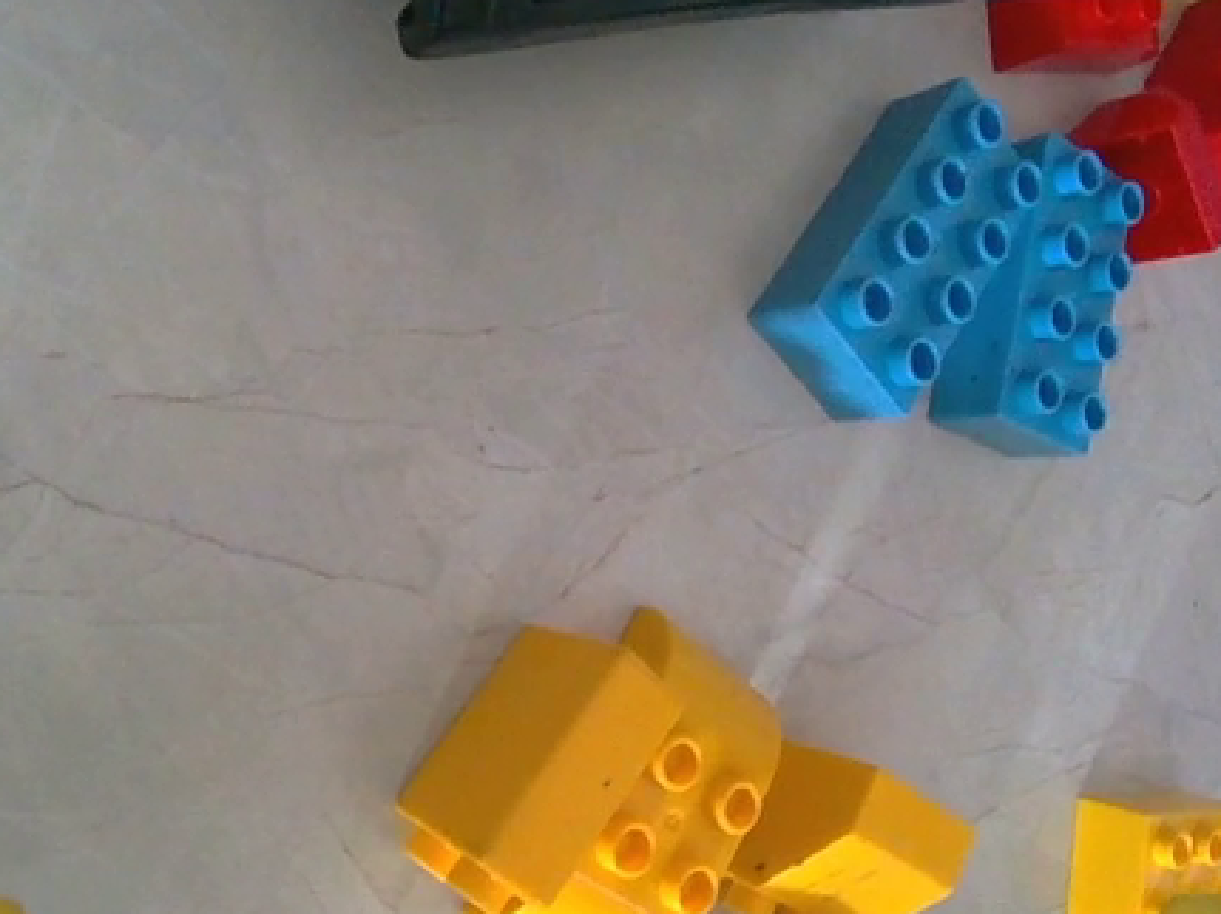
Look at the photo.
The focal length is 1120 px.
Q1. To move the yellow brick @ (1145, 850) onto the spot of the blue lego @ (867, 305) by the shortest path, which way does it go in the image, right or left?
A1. Left.

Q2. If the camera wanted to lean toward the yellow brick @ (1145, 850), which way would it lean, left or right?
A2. Right.

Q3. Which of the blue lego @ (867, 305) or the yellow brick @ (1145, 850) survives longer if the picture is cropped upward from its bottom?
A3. The blue lego.

